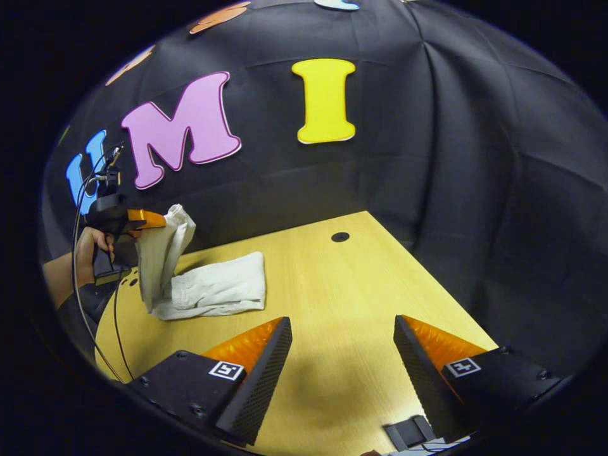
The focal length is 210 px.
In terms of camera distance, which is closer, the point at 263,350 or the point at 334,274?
the point at 263,350

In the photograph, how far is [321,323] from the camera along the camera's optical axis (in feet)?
1.061

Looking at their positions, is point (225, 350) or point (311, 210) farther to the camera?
point (311, 210)

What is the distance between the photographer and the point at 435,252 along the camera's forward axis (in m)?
0.587

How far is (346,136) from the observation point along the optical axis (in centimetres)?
49.9

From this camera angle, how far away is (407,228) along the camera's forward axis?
642 millimetres

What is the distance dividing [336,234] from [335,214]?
10.9cm

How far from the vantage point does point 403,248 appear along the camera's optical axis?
448 mm

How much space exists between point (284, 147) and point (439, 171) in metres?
0.447

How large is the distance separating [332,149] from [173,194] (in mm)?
503

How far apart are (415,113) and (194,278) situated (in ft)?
2.610

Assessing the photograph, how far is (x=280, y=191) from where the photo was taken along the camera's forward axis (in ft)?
1.938

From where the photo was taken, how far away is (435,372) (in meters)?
0.055

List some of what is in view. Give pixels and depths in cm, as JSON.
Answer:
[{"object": "trousers", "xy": [211, 288], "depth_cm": 42.2}]

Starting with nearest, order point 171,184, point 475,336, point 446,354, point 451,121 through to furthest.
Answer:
point 446,354, point 475,336, point 451,121, point 171,184

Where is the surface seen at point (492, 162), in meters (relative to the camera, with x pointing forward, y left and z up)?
(0.325, -0.475, 0.206)

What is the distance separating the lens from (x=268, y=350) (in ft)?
0.314

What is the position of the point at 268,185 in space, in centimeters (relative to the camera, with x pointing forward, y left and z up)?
(57.3, 10.7, 13.8)
